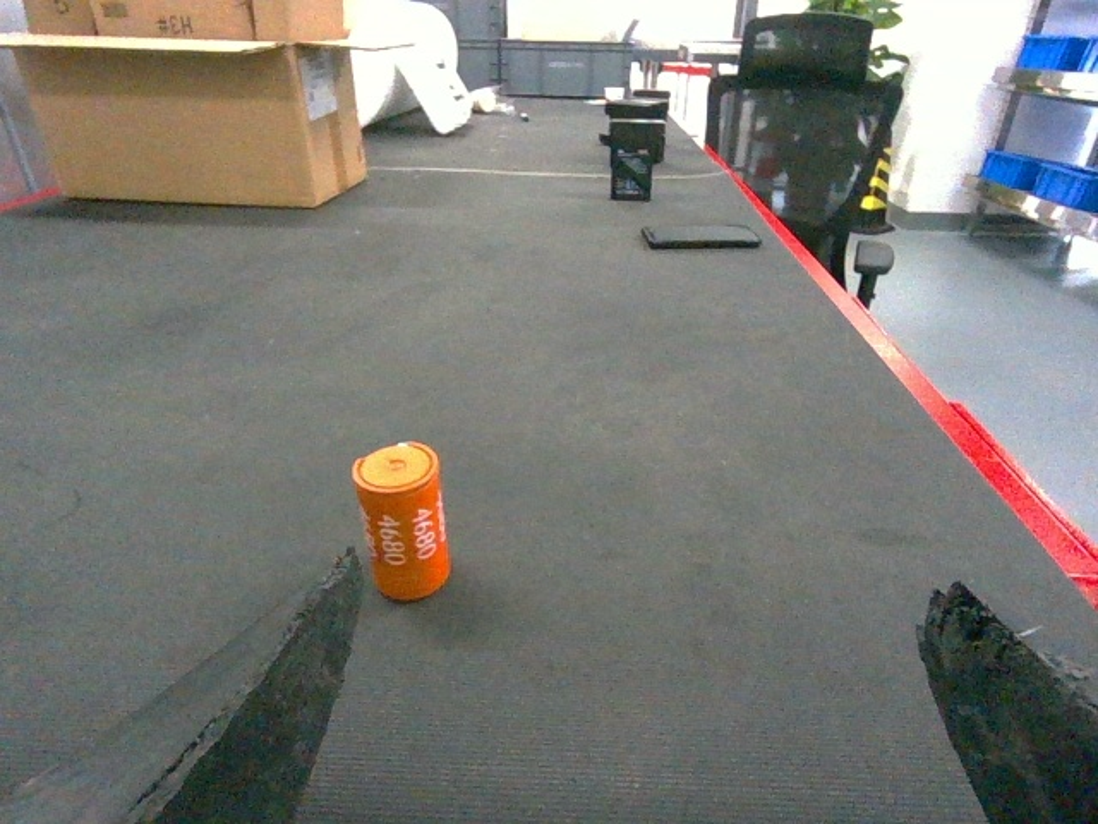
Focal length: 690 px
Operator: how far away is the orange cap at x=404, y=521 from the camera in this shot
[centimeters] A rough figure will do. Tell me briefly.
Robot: The estimated depth of the orange cap at x=404, y=521 from the camera is 36 cm.
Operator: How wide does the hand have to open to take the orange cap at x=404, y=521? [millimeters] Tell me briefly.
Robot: From the image, the width of the orange cap at x=404, y=521 is estimated at 41 mm.
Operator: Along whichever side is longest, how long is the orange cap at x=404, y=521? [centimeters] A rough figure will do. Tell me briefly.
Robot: End to end, the orange cap at x=404, y=521 spans about 9 cm.
